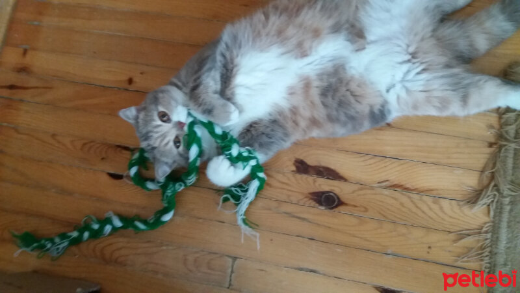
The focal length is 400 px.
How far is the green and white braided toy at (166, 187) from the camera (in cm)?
60.7
